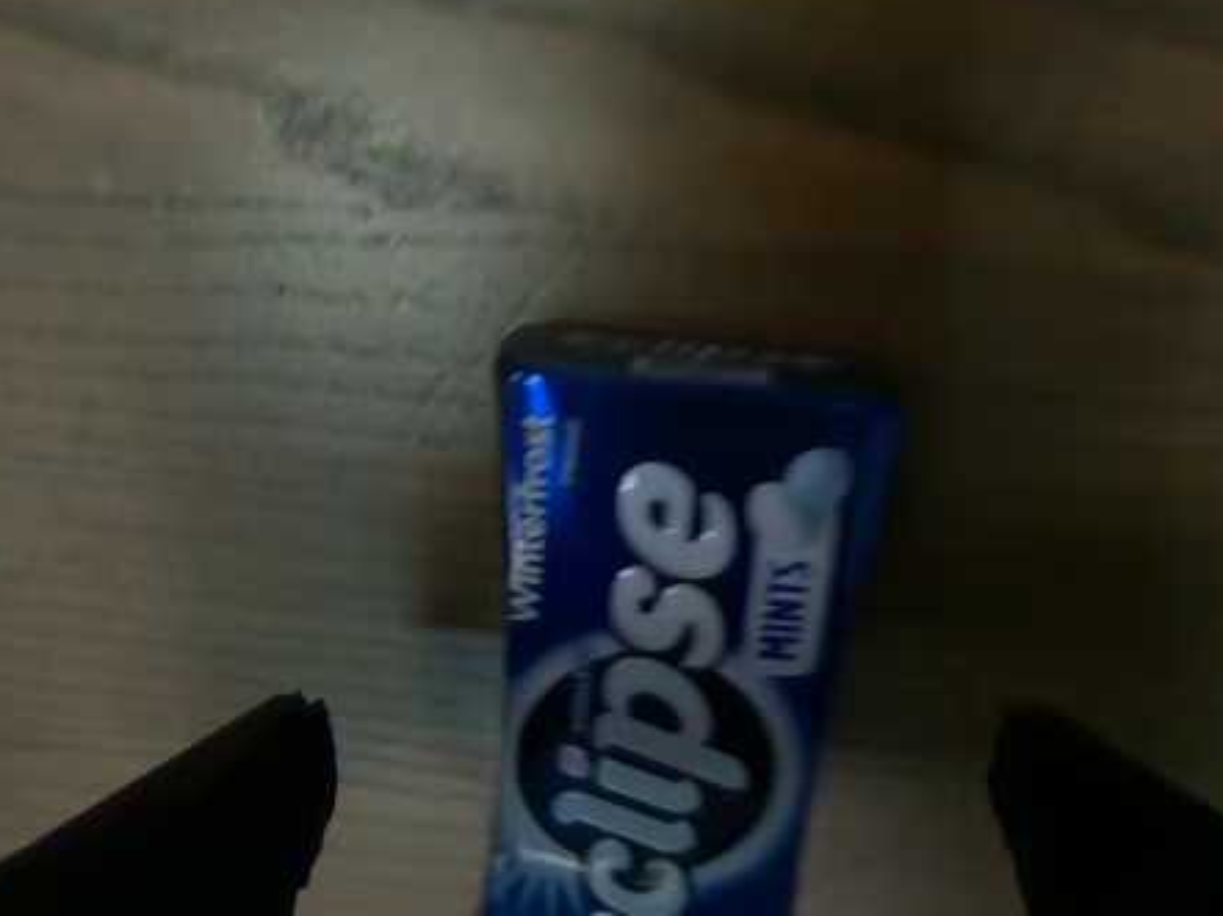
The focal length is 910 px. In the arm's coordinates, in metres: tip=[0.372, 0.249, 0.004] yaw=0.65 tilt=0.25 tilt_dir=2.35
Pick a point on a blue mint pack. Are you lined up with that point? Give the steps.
Blue mint pack: pixel (693, 610)
Spot straight below the gripper: (676, 704)
Error right in the image: about 0.001 m
Error up in the image: about 0.017 m
Image right, in the arm's axes = (cos(yaw), sin(yaw)) = (cos(0.65), sin(0.65)) = (0.796, 0.605)
Image up, in the arm's axes = (-sin(yaw), cos(yaw)) = (-0.605, 0.796)
Move = error right * image right + error up * image up = 0.001 * (0.796, 0.605) + 0.017 * (-0.605, 0.796) = (-0.009, 0.014) m
New position = tip + move = (0.372, 0.249) + (-0.009, 0.014) = (0.363, 0.263) m
Distance to move = sqrt((-0.009)^2 + 0.014^2) = 0.017 m
Lined up (within 0.02 m)? 0.017 < 0.02, so yes
